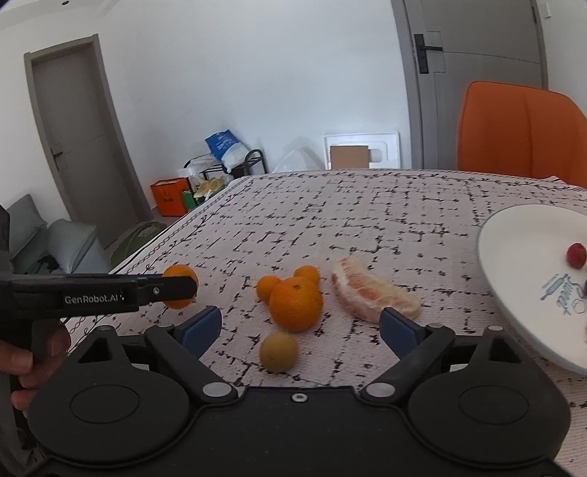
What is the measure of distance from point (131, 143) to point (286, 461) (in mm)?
2922

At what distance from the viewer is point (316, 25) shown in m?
1.29

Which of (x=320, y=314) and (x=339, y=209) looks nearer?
(x=320, y=314)

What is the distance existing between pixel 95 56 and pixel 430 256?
299.6 cm

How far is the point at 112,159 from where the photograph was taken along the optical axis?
221.8 centimetres

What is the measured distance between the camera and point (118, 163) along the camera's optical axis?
2.27 m

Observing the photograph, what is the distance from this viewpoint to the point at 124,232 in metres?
2.44

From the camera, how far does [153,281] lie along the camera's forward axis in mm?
173

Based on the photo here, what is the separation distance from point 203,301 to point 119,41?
9.625 ft

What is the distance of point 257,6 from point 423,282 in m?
1.92

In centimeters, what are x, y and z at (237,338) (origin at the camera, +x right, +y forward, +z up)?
(-4.5, 21.0, -8.0)

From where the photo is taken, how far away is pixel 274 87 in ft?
5.35

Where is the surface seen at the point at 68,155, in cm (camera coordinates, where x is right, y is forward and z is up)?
(-197.2, 176.0, 73.4)

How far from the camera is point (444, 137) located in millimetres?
1350

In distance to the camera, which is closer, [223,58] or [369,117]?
[369,117]

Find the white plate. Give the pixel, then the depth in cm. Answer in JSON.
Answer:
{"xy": [515, 279], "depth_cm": 17.8}

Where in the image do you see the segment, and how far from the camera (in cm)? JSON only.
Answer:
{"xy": [373, 292], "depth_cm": 19.8}

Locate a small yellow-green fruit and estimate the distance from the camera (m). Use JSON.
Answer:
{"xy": [278, 351], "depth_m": 0.170}

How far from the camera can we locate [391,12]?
108.1 cm

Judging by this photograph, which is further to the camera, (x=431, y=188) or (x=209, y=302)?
(x=431, y=188)
